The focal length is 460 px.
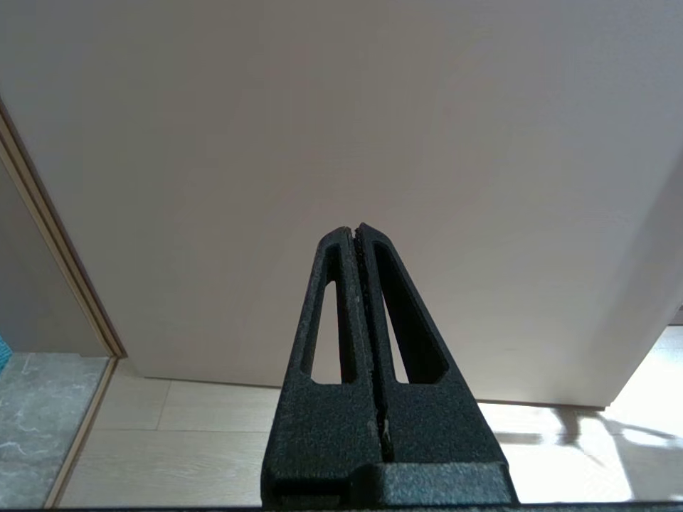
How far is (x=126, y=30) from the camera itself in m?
0.509

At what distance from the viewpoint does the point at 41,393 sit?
35.91 inches

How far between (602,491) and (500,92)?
698 mm

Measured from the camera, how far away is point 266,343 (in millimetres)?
857

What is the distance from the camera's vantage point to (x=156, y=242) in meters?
0.711

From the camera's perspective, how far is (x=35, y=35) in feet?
1.700

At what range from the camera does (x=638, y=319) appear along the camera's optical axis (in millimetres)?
760

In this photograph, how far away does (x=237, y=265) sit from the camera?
2.401 feet

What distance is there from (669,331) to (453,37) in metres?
0.907

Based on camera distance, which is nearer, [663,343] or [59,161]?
[59,161]

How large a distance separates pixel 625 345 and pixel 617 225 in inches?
10.72

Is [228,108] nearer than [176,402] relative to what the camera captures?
Yes

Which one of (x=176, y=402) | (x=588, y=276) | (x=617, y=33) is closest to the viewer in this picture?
(x=617, y=33)

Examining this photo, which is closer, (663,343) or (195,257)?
(195,257)

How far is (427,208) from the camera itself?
64.4 centimetres

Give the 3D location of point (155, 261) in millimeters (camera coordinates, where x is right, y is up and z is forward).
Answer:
(-306, -9, 739)

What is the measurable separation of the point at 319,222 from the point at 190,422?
510 mm

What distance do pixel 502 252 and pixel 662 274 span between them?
23.3cm

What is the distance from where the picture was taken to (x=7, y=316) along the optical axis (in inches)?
35.70

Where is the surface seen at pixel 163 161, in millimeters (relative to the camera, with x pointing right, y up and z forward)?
(-243, 128, 617)

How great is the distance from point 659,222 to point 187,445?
847mm

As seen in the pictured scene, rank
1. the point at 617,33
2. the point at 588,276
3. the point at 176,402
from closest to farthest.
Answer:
the point at 617,33 → the point at 588,276 → the point at 176,402

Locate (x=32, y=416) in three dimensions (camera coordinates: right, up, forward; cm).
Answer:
(-61.7, -32.0, 87.4)
